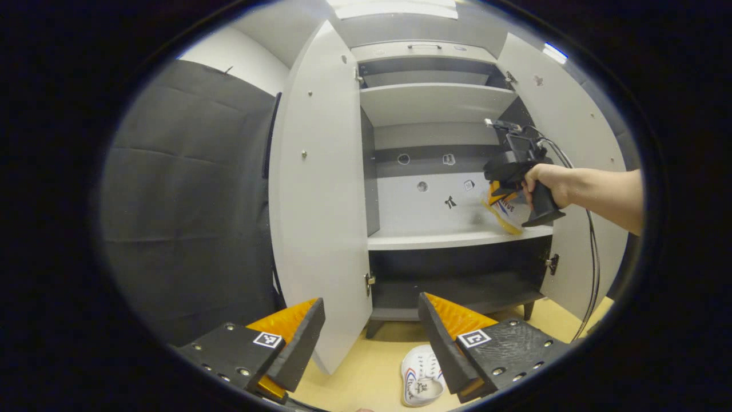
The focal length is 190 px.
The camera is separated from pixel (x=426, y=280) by 21.3 inches.
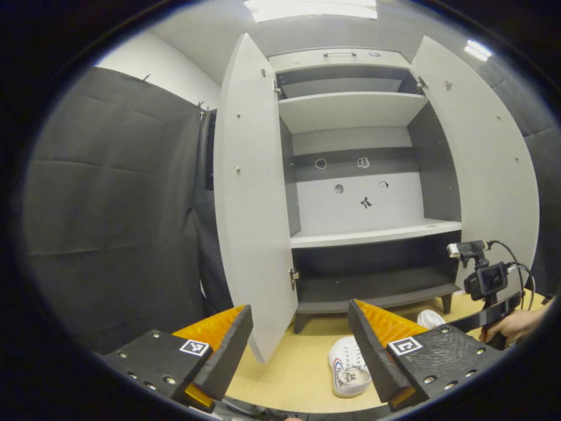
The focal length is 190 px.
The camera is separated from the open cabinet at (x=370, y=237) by 15.9 inches.
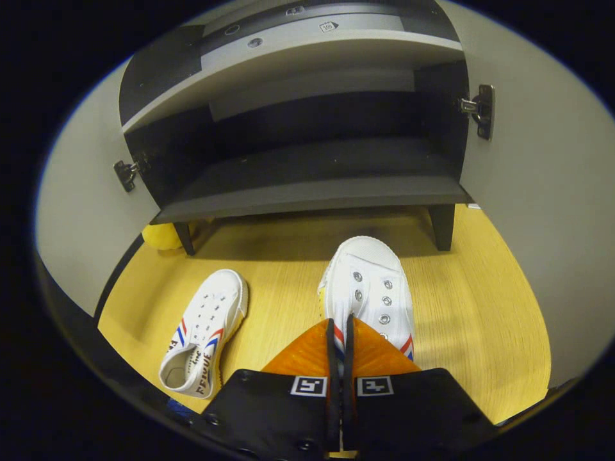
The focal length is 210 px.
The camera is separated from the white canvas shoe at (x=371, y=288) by 5.7 inches.
